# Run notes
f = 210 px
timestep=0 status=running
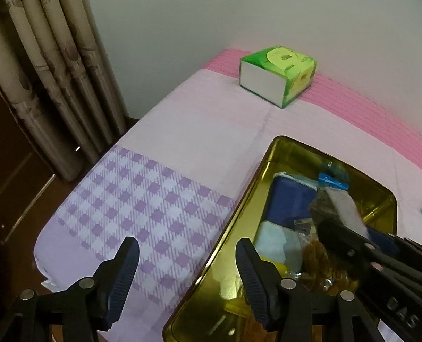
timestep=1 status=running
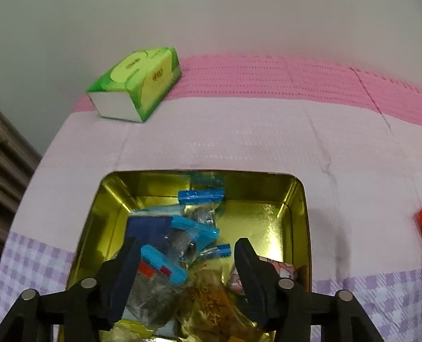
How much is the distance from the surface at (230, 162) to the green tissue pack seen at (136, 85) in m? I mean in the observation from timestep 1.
0.160
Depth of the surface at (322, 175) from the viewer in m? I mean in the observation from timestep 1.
0.212
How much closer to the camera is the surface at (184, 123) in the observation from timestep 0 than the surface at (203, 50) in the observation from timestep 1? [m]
0.068
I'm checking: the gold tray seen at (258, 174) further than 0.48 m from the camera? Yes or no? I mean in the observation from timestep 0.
no
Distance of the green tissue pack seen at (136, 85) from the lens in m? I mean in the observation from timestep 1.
0.257
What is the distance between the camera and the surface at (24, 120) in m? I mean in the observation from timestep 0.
0.521
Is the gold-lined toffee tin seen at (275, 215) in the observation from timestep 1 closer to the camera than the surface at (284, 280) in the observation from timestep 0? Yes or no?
no
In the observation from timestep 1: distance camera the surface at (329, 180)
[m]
0.207
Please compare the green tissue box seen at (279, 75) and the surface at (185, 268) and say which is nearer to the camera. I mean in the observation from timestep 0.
surface at (185, 268)
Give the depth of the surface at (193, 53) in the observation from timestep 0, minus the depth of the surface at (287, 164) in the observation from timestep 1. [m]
0.329
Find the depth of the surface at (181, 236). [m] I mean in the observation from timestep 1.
0.151
